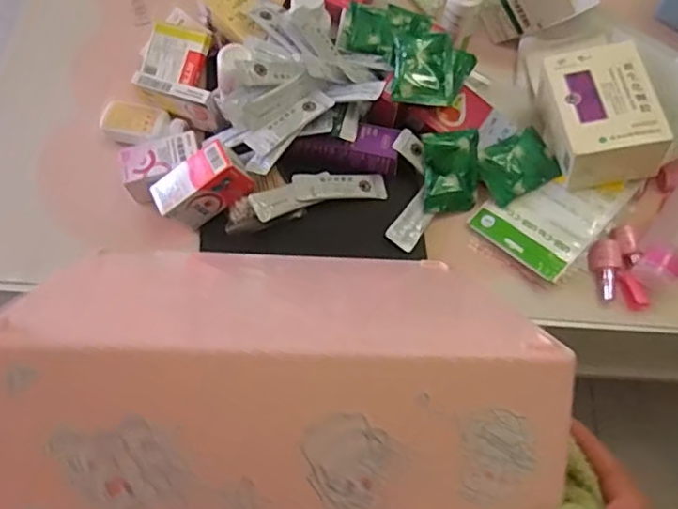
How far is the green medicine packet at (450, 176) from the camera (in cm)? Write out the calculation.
Endpoints: (449, 132), (449, 213)
True size: about 9.4 cm
Size in the image = 213 - 132 = 81 px
Focal length: about 590 px
Distance = focal length * true size / size in the image = 590 * 9.4 / 81 = 68.5 cm
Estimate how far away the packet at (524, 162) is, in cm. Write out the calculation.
Endpoints: (482, 183), (546, 147)
True size: about 8.6 cm
Size in the image = sqrt((546 - 482)^2 + (183 - 147)^2) = 73 px
Distance = focal length * true size / size in the image = 590 * 8.6 / 73 = 69.5 cm
